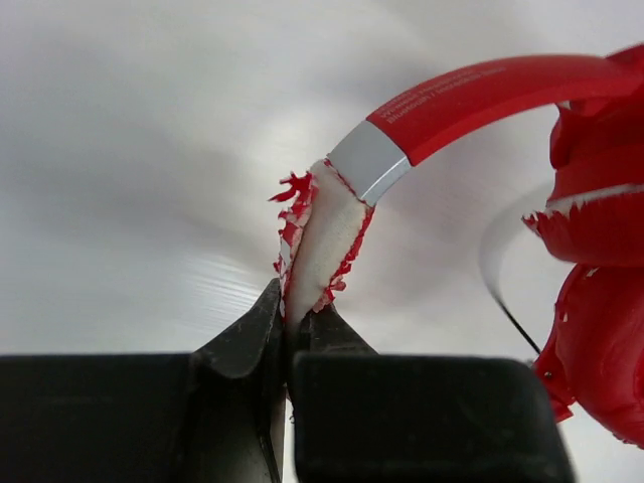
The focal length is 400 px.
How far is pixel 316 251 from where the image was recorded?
0.327ft

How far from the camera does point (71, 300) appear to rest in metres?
0.191

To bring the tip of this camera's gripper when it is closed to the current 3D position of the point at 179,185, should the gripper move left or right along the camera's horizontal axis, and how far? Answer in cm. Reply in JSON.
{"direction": "left", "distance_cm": 6.1}

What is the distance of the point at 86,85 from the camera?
0.559 feet

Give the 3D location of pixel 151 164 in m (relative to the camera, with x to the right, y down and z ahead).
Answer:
(-0.078, -0.039, 0.188)

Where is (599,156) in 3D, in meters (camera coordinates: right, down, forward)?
(0.087, -0.027, 0.119)

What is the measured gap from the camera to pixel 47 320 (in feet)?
0.622

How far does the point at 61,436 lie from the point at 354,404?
23 millimetres

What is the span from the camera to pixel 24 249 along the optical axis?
0.178 m

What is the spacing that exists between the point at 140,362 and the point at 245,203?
7.06 inches

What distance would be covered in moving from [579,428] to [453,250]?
0.264m

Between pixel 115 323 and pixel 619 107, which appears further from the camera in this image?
pixel 115 323

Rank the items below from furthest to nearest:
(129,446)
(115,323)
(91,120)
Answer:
(115,323) → (91,120) → (129,446)

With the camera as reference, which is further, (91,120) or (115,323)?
(115,323)

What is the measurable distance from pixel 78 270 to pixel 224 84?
0.114 m

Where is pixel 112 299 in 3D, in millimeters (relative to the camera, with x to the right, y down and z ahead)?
(-102, 27, 198)

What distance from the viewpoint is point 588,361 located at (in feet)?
0.456

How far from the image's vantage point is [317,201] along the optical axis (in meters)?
0.100

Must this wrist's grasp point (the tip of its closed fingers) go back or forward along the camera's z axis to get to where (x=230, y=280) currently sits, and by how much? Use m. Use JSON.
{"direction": "forward", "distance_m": 0.067}

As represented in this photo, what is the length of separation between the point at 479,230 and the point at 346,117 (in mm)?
125

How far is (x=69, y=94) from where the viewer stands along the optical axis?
169mm

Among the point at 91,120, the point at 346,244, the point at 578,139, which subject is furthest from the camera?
the point at 91,120

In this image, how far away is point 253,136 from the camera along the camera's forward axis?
0.659 feet

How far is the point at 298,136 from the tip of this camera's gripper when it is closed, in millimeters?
95

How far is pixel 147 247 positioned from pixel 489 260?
0.735 feet

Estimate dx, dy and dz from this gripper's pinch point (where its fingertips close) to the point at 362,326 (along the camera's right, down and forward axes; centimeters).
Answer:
(3.7, 3.6, 10.7)
